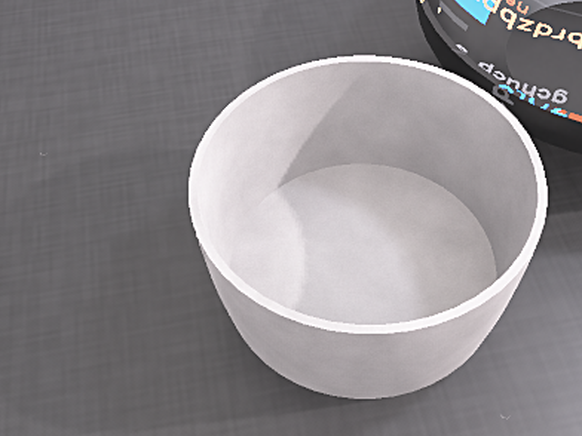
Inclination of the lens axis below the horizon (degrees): 53
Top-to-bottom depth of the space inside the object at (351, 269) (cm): 7
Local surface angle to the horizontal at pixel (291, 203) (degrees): 0
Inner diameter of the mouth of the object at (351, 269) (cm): 15
